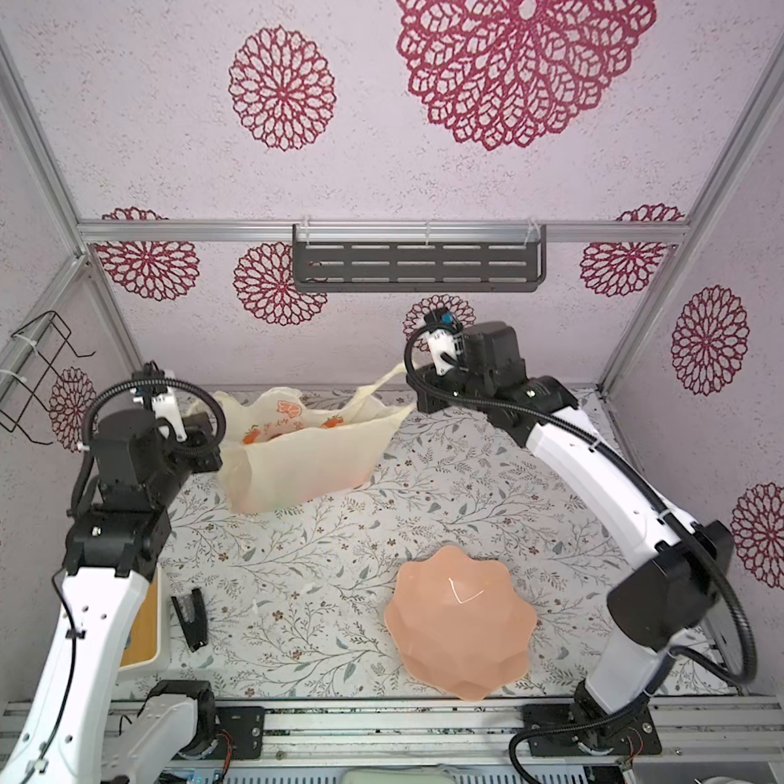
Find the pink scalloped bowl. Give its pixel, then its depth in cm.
(449, 605), 89.1 cm
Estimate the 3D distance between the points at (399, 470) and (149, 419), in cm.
65.8
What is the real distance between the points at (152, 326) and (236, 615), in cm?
67.4
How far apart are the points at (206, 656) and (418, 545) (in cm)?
43.3
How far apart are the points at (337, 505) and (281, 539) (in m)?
0.137
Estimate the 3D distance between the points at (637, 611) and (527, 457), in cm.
63.5
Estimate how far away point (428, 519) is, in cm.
100.3
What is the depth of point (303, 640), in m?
0.852
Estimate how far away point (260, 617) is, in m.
0.875
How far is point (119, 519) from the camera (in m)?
0.484
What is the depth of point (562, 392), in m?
0.580
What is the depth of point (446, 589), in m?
0.883
